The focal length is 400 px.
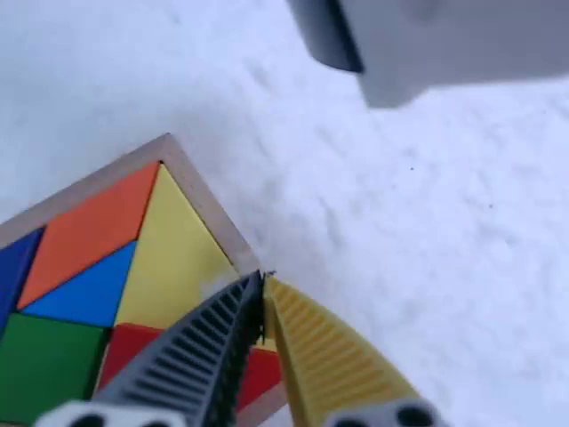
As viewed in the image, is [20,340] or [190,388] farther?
[20,340]

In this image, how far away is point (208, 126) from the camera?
17.0 centimetres

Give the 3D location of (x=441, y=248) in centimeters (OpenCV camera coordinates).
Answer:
(7.0, 1.7, 17.0)

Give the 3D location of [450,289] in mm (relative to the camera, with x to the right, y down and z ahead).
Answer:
(72, 33, 167)

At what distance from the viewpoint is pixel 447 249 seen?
0.17 meters

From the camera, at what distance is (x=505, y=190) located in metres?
0.18

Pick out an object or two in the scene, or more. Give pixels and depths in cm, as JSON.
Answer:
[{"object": "yellow triangle", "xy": [173, 258], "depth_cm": 16.2}]

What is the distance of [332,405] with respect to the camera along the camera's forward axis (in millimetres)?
81

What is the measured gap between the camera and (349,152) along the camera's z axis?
0.17m

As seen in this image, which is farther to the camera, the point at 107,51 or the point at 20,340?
the point at 107,51

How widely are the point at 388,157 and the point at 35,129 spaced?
14.7 cm

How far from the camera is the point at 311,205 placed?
16.8 cm

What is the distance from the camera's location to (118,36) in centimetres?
17.4

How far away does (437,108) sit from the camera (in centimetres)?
18.3

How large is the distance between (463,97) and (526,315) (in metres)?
0.10

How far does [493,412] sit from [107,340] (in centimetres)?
14.8

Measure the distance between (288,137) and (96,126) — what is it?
7.9 cm

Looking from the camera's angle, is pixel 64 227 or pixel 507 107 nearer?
pixel 64 227
